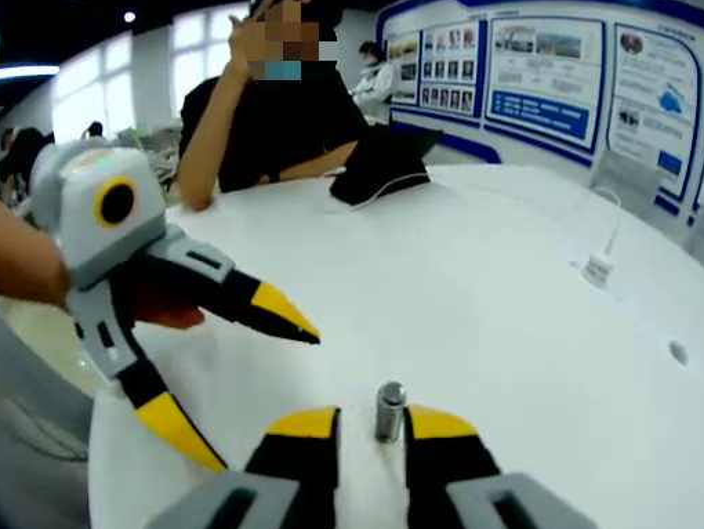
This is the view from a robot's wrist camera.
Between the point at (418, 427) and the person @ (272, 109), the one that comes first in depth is the point at (418, 427).
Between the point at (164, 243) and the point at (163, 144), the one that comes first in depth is the point at (164, 243).
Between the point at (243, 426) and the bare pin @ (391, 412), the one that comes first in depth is the bare pin @ (391, 412).
